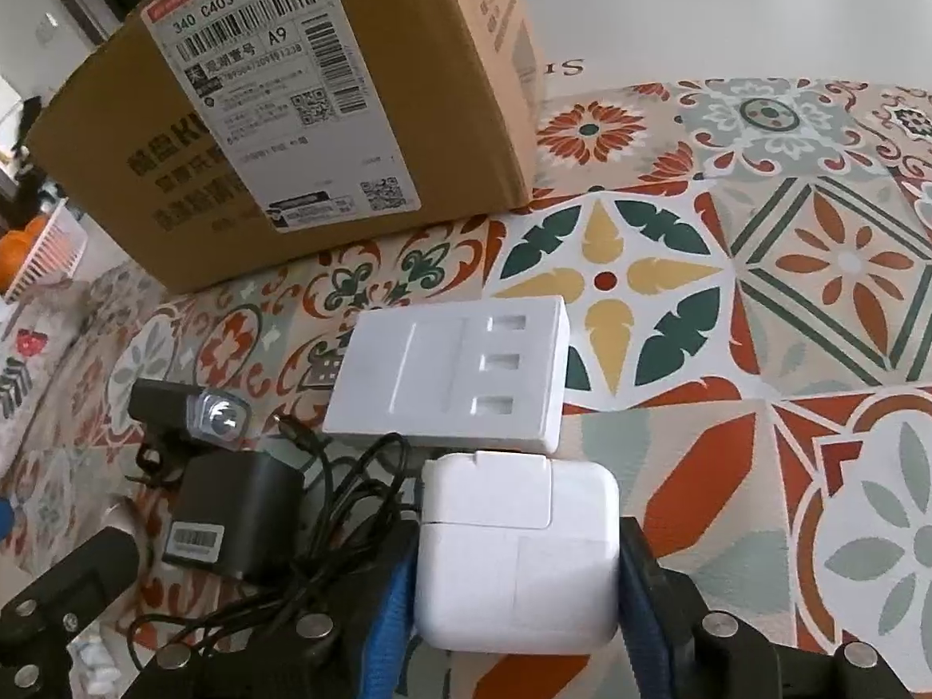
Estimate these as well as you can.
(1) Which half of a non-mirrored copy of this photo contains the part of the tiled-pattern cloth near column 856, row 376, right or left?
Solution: right
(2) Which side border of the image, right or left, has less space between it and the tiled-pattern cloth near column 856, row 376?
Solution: right
